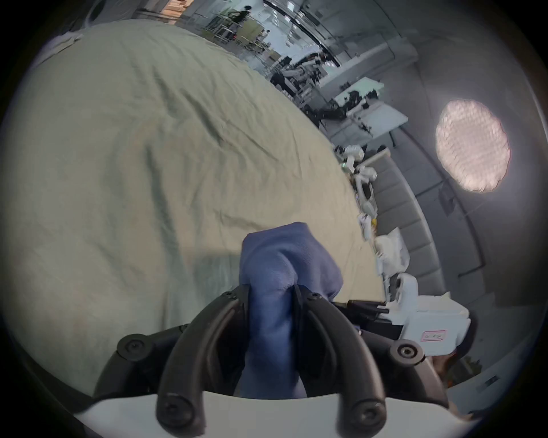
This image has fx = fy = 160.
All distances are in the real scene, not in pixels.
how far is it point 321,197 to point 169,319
Roughly 398 mm.

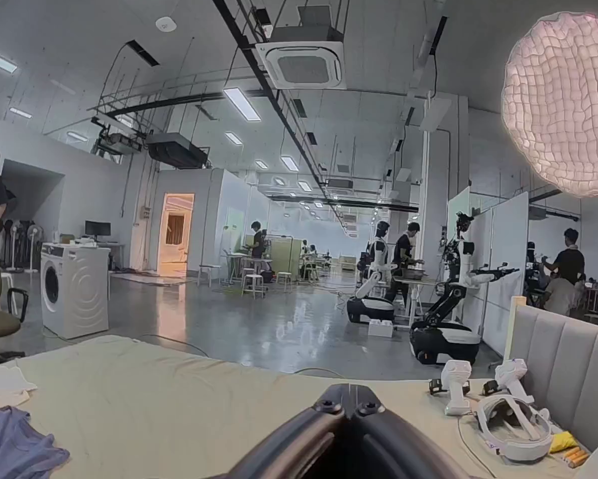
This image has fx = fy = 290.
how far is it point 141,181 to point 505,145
Roughly 9947 mm.

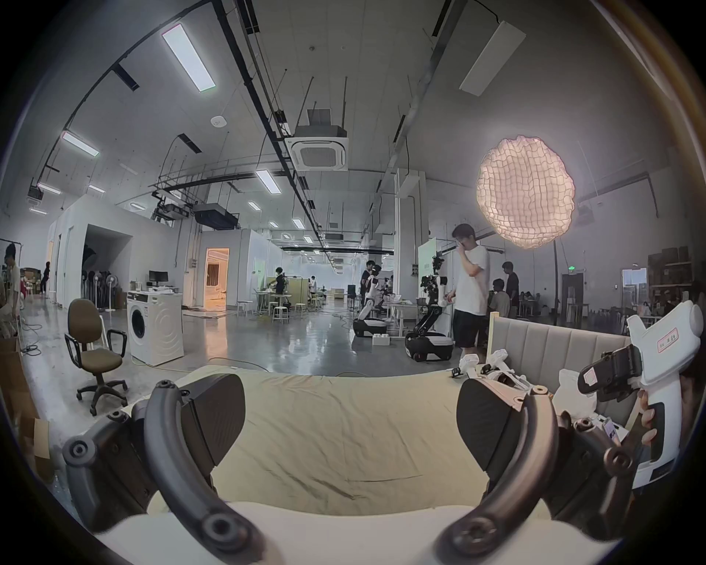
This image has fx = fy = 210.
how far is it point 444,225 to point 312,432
Roughly 8434 mm.

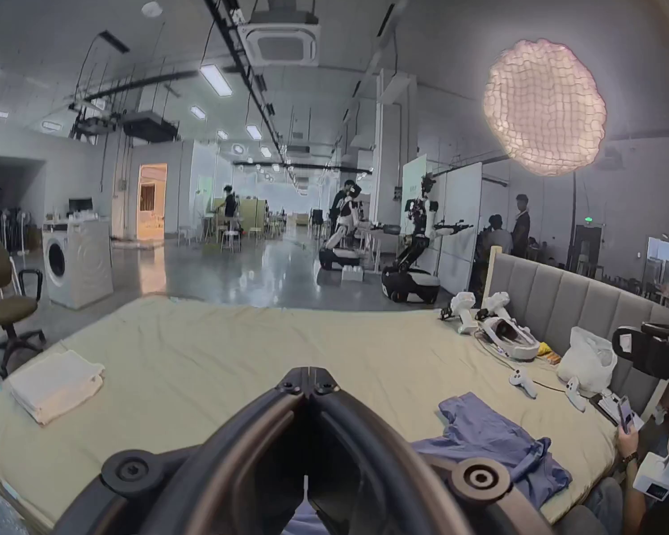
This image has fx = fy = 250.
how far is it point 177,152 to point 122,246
Roughly 3009 mm.

